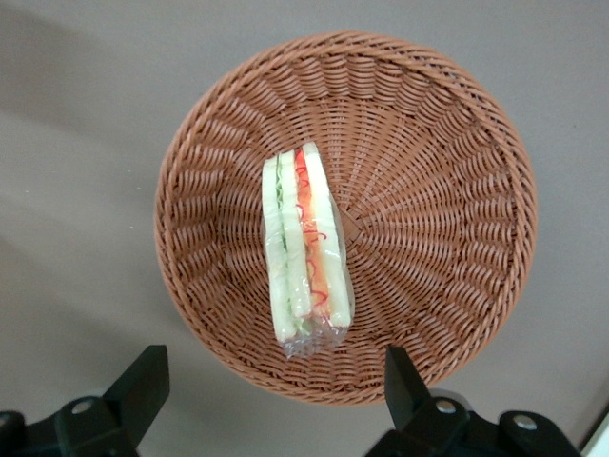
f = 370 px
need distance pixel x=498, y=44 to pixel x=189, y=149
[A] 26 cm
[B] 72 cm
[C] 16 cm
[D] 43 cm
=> [A]
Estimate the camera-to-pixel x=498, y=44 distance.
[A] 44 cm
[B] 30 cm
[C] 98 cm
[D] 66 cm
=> [B]
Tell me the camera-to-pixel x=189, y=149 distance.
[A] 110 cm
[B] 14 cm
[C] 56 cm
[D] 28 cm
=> [D]
